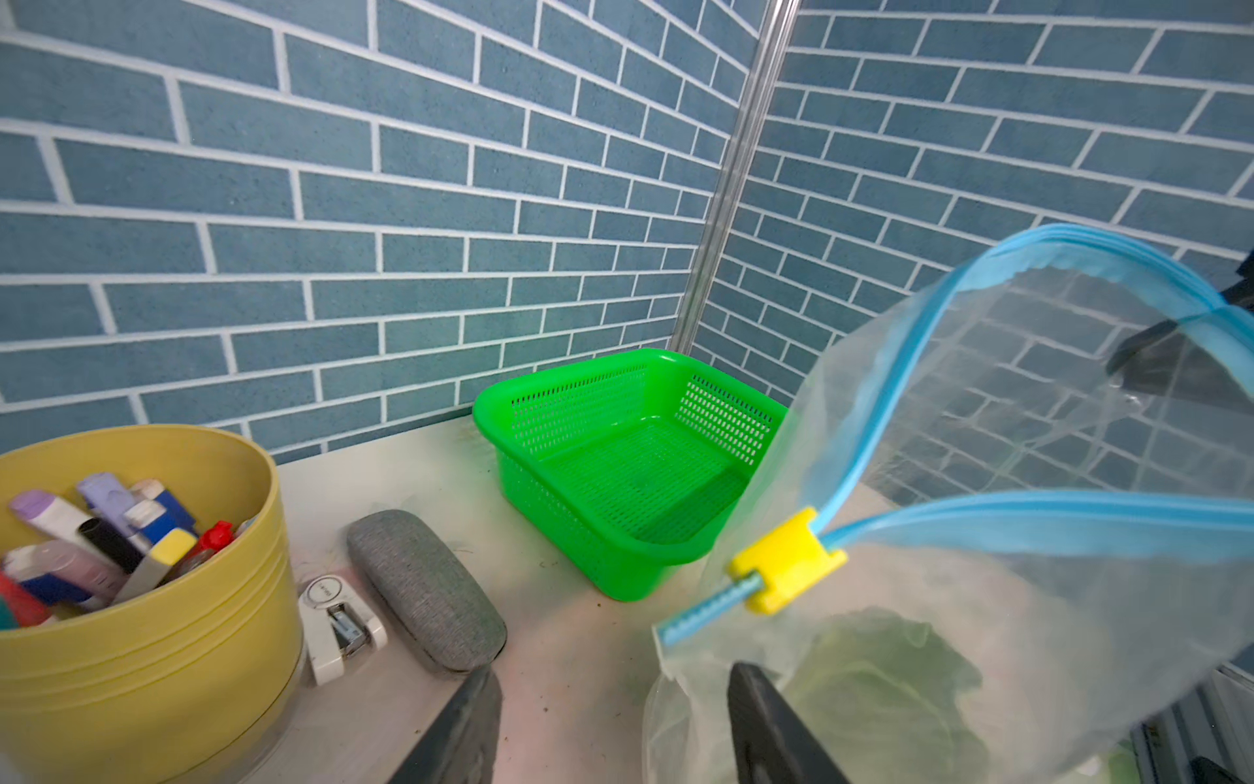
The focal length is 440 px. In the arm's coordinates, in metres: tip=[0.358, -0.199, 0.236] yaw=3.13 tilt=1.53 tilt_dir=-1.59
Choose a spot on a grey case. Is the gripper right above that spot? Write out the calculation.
Grey case: pixel (424, 590)
Spot straight below the gripper: below the picture
Error right in the picture ≈ -0.096 m
Error up in the picture ≈ 0.160 m
Picture right, in the arm's axes = (cos(yaw), sin(yaw)) = (cos(3.13), sin(3.13)) = (-1.000, 0.012)
Picture up, in the arm's axes = (-sin(yaw), cos(yaw)) = (-0.012, -1.000)
Move = error right × picture right + error up × picture up = -0.096 × (-1.000, 0.012) + 0.160 × (-0.012, -1.000) = (0.094, -0.161) m
Target = tip + move = (0.358, -0.199) + (0.094, -0.161) = (0.452, -0.360) m
Distance to move = √(0.094² + (-0.161)²) = 0.186 m
Lined up (within 0.02 m)? 0.186 ≥ 0.02, so no
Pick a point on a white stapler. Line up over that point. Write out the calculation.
White stapler: pixel (337, 617)
Spot straight below the gripper: below the picture
Error right in the picture ≈ -0.147 m
Error up in the picture ≈ 0.141 m
Picture right, in the arm's axes = (cos(yaw), sin(yaw)) = (cos(3.13), sin(3.13)) = (-1.000, 0.012)
Picture up, in the arm's axes = (-sin(yaw), cos(yaw)) = (-0.012, -1.000)
Move = error right × picture right + error up × picture up = -0.147 × (-1.000, 0.012) + 0.141 × (-0.012, -1.000) = (0.145, -0.143) m
Target = tip + move = (0.358, -0.199) + (0.145, -0.143) = (0.503, -0.342) m
Distance to move = √(0.145² + (-0.143)²) = 0.204 m
Lined up before moving (within 0.02 m)? 0.204 ≥ 0.02, so no
